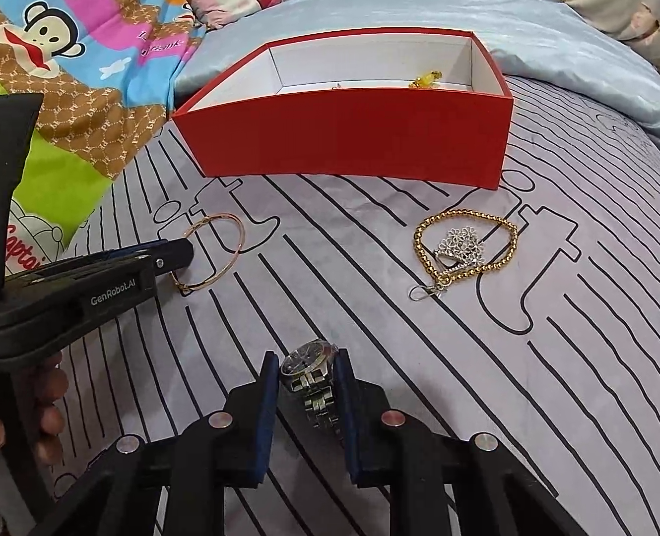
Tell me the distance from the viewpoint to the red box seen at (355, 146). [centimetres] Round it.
Roughly 18 cm.
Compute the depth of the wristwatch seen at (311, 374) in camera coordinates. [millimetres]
Roughly 104 mm from the viewpoint.
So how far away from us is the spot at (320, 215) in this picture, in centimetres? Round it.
It's about 19 cm away.
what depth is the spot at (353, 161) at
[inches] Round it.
About 8 in from the camera.
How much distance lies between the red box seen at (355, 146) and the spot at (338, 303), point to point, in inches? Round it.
Roughly 4 in.
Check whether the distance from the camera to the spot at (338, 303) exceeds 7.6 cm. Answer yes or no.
Yes
